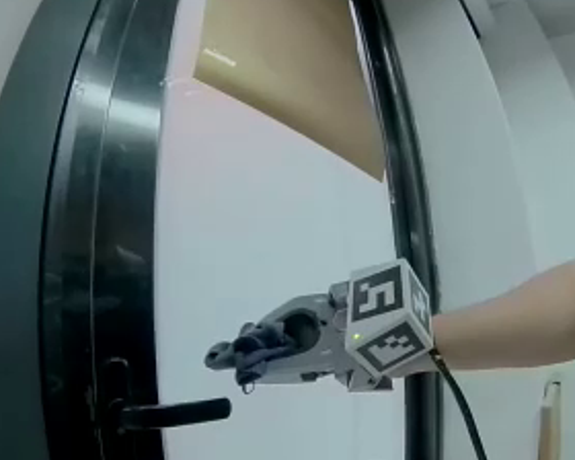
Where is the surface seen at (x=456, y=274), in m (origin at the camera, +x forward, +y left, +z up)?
(0.838, -0.492, -0.107)

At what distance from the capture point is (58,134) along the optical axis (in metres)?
0.272

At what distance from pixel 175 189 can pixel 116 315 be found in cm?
18.6

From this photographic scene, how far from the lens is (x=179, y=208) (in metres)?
0.403

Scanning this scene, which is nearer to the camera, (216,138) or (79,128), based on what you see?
(79,128)

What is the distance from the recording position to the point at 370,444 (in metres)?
0.569

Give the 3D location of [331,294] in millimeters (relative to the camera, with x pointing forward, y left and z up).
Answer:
(319, -47, -66)

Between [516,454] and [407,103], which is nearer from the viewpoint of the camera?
[516,454]

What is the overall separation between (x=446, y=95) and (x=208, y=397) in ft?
3.637

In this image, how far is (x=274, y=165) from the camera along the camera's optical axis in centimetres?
56.3

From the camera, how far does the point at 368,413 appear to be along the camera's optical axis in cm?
58.9

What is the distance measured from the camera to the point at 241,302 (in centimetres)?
43.2

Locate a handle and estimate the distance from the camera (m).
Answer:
(163, 413), 0.243 m

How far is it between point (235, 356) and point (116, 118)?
303 mm

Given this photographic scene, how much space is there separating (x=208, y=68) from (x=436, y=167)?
73.6 centimetres

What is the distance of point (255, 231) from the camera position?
1.612 ft

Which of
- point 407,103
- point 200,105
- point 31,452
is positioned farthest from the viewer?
point 407,103

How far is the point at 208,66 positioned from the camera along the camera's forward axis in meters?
0.499
